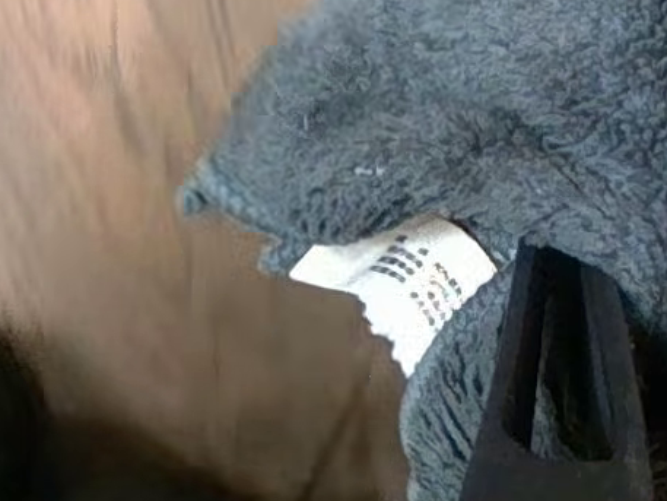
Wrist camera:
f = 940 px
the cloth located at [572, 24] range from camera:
10.4 cm
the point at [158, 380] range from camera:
54.8 cm
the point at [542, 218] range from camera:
10.6 cm
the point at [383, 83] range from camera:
11.7 cm
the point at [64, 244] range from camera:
52.1 cm
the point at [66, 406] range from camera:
57.0 cm
